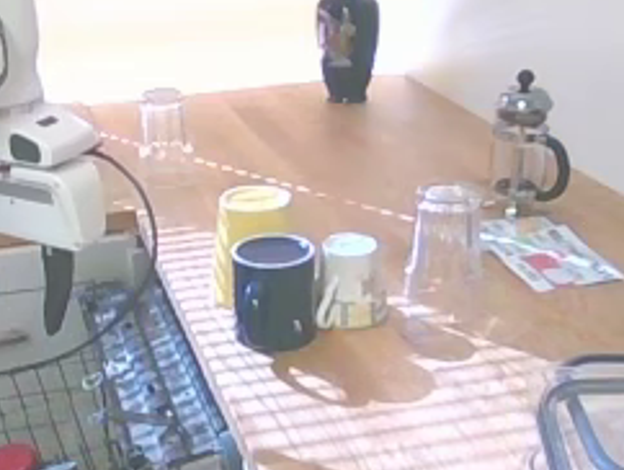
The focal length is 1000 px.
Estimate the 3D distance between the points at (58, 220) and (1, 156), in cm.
7.3
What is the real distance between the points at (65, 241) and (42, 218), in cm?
3.0
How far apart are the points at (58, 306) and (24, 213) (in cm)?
9.8
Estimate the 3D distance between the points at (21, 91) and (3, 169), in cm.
7.2
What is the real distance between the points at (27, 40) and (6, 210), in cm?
15.5
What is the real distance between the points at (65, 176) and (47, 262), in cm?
9.6
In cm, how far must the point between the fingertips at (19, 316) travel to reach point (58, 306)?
5.7
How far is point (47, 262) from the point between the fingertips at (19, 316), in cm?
9.1
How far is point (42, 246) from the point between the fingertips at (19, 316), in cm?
10.0
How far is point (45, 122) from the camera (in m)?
0.86
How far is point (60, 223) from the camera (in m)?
0.87
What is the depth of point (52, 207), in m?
0.87
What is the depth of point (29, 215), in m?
0.89
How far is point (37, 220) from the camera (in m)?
0.89
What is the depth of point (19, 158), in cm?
84.9
